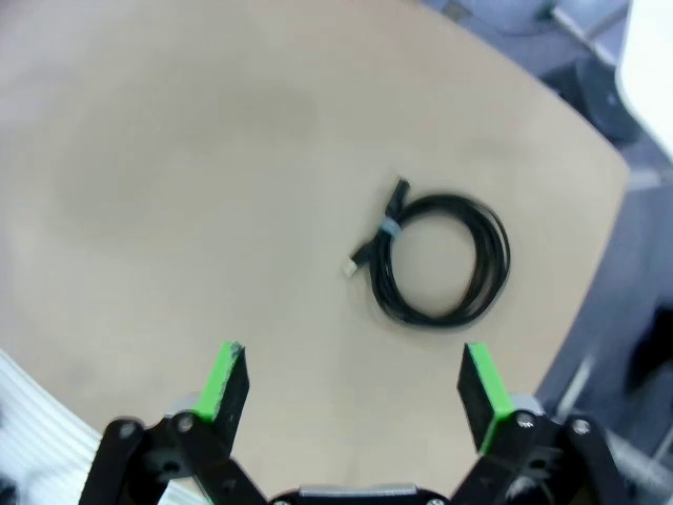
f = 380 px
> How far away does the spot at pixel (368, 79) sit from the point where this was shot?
13.6 inches.
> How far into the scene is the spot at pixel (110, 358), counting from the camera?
13.0 inches.
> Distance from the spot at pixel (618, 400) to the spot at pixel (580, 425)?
73.7 inches.
